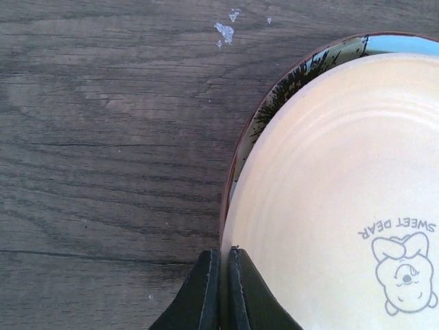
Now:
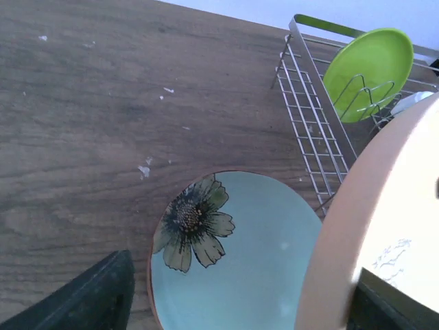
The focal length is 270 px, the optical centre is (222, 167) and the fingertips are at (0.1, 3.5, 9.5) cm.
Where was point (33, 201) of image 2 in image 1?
[49, 67]
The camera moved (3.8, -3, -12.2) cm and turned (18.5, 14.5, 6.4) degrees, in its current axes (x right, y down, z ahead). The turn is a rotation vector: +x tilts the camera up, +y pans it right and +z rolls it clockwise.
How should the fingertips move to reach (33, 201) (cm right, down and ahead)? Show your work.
In image 1: (49, 67)
Lens distortion: small
Corrected for the turn = (49, 67) rotated by (-18.5, -14.5, -6.4) degrees = (-61, 174)
Shift in x = -61 - 33 = -94 px
Pixels from centre = -61 - 222 = -283 px
Depth = (focal length * move right - pixels from centre * move ahead) / shift = (270 * 3.8 - (-283) * (-12.2)) / (-94) = (1026 - 3452.6) / (-94) = -2426.6 / (-94) = 25.8 cm
Right of the camera ~ -18.3 cm
Down from the camera ~ 3.3 cm
From the fingertips = (right, down, depth) - fingertips = (-18.3, 3.3, 25.8) - (0.1, 3.5, 9.5) = (-18.4, -0.2, 16.3) cm
Between the fingers? no
